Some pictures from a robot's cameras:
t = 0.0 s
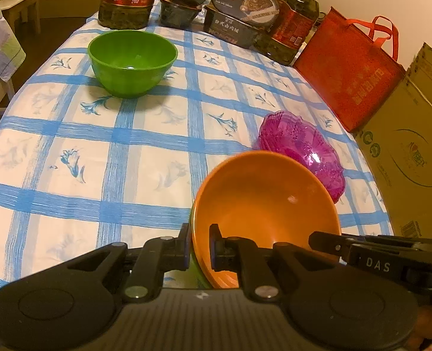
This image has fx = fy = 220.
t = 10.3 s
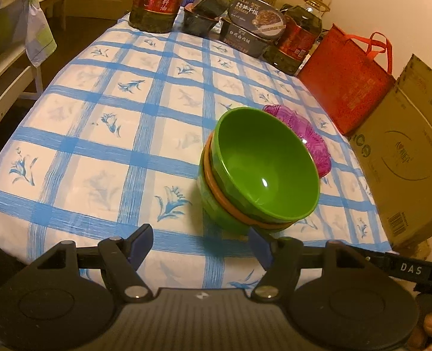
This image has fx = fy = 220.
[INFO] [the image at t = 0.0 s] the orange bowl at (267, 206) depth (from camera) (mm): 238
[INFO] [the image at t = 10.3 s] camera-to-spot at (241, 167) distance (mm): 320
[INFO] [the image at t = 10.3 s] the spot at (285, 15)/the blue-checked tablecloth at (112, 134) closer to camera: blue-checked tablecloth at (112, 134)
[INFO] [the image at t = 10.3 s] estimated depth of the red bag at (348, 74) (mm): 614
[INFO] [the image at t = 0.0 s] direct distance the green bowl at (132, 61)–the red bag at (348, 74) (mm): 606
